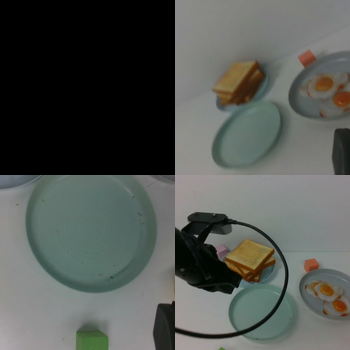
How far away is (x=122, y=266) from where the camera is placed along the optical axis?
0.326 meters

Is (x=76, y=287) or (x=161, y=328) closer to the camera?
(x=161, y=328)

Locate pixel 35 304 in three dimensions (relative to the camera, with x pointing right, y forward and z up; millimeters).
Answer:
(-70, 291, -55)

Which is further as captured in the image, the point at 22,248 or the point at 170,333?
the point at 22,248

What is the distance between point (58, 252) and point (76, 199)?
0.086 m

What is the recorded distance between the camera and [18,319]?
0.283 meters

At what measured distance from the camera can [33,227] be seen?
0.300 m

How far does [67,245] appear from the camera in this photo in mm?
309

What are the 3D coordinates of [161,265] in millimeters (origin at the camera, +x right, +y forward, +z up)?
(118, 350, -4)

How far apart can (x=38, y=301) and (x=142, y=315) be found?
153 millimetres

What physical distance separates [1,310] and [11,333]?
0.106ft

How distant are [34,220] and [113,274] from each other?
5.31 inches

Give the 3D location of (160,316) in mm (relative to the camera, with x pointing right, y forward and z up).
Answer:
(36, 107, -27)

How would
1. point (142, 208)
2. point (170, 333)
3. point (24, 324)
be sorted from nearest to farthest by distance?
point (170, 333) → point (24, 324) → point (142, 208)

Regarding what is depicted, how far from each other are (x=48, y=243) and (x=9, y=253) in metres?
0.053

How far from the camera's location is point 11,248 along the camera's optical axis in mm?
294

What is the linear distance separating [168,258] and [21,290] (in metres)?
0.232

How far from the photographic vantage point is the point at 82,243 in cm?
31.7

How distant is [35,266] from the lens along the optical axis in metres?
0.296

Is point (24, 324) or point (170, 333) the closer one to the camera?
point (170, 333)

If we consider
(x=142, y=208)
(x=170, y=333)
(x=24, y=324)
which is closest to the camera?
(x=170, y=333)

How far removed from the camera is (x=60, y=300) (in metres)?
0.299

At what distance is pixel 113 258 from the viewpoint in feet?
1.068
